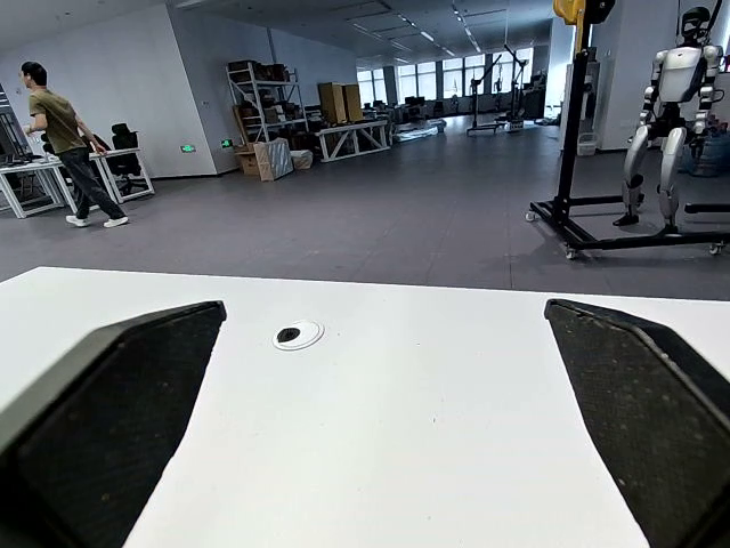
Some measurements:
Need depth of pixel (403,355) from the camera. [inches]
14.1 in

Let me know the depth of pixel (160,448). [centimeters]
7.1 cm

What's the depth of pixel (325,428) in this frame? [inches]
11.3 in

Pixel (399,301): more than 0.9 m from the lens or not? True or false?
false

